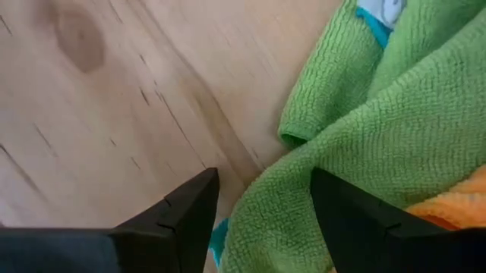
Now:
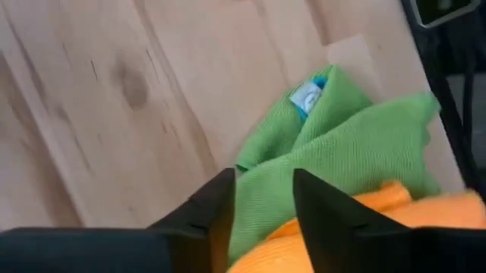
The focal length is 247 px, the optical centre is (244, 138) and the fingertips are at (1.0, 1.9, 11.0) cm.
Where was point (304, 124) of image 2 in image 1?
[387, 46]
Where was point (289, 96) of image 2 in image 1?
[351, 5]
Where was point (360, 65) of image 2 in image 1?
out of view
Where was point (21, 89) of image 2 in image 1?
out of view
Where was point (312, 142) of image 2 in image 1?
[417, 68]
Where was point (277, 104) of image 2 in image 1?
[333, 21]
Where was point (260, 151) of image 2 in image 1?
[319, 104]
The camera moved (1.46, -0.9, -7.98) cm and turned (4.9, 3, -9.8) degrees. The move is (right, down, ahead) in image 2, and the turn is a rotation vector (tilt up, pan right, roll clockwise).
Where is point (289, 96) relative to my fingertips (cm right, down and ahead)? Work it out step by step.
Match in image 1: (351, 5)
Lens distortion: small
Corrected for the turn = (351, 5) rotated by (-4.9, -3, 9.8) degrees = (350, 51)
Disparity in x = 350 - 289 = 61 px
Pixels from centre = 350 - 244 = 106 px
Depth = (focal length * move right - pixels from centre * move ahead) / disparity = (247 * 1.46 - 106 * (-7.98)) / 61 = (360.62 - (-845.88)) / 61 = 1206.5 / 61 = 19.8 cm
Right of the camera = (x - centre x) * depth / focal length = (289 - 244) * 19.8 / 247 = 3.6 cm
Down from the camera = (y - centre y) * depth / focal length = (96 - 138) * 19.8 / 247 = -3.4 cm
Offset = (right, down, depth) - fingertips = (3.6, -3.4, 19.8) - (1.0, 1.9, 11.0) = (2.6, -5.3, 8.8) cm
Between the fingers? no
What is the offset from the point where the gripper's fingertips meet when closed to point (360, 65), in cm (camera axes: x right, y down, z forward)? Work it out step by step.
Match in image 1: out of view, so can't triangulate
Depth by eye: about 22.5 cm
Right of the camera = (x - centre x) * depth / focal length = (360 - 244) * 22.5 / 247 = 10.6 cm
Down from the camera = (y - centre y) * depth / focal length = (65 - 138) * 22.5 / 247 = -6.6 cm
Offset = (right, down, depth) - fingertips = (10.6, -6.6, 22.5) - (1.0, 1.9, 11.0) = (9.6, -8.5, 11.5) cm
Between the fingers? no
